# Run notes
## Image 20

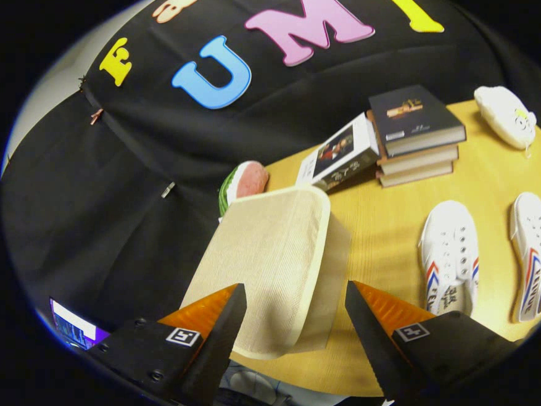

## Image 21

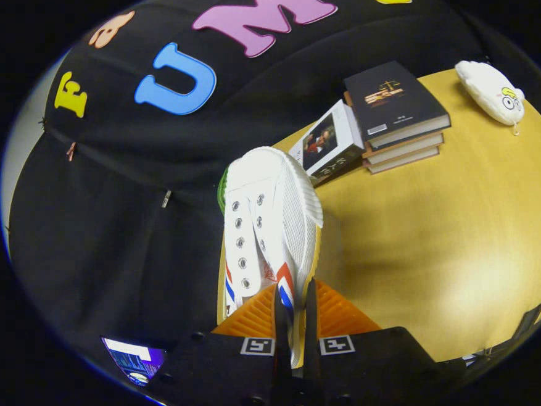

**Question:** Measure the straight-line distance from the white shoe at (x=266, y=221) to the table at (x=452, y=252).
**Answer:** Approximately 320mm.

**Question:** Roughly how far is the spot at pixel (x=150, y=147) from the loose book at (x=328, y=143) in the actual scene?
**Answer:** The distance is about 903mm.

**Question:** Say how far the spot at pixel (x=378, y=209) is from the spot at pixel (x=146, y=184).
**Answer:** Looks like 1221mm.

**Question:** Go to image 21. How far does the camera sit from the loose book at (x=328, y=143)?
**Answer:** About 419mm from the camera.

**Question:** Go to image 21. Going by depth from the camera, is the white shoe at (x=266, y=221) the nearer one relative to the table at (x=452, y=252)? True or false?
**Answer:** True.

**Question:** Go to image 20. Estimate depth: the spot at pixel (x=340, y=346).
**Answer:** Depth: 240mm.

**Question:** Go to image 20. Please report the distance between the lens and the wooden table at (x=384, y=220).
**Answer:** Maybe 355mm.

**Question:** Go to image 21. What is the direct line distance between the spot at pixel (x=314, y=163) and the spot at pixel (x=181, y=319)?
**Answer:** They're about 1138mm apart.

